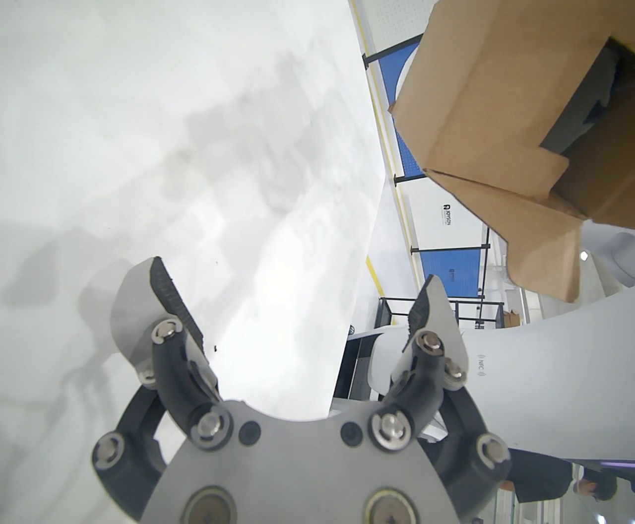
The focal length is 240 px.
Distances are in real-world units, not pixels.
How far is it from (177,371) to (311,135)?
309 millimetres

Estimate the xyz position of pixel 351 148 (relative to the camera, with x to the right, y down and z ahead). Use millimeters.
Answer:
(87, -215, 428)

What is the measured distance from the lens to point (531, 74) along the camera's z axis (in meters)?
0.07

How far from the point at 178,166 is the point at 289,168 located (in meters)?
0.13

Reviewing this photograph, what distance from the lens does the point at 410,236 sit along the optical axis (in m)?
3.76

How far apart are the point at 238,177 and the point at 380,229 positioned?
2636mm

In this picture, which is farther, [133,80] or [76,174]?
[133,80]

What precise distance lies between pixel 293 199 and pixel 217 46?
0.14 metres

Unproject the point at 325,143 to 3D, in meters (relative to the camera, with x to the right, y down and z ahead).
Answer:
(0.031, -0.175, 0.336)

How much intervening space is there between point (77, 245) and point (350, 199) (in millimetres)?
388

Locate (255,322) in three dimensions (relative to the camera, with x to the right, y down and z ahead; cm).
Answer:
(-4.3, 5.1, 21.2)

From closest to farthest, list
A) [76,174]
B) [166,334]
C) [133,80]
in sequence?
[166,334] < [76,174] < [133,80]

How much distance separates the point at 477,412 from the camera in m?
0.07

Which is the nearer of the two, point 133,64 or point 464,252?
point 133,64

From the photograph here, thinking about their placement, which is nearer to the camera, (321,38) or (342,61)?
(321,38)

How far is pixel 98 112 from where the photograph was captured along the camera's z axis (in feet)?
0.37

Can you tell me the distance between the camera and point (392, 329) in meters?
0.61

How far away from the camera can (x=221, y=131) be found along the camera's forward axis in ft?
0.59

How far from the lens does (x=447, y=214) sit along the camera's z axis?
10.810 ft

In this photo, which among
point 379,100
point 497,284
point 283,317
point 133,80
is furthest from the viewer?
point 497,284

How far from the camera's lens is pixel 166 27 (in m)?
0.14

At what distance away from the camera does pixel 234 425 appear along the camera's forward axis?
0.06 m

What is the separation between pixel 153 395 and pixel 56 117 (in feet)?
0.43
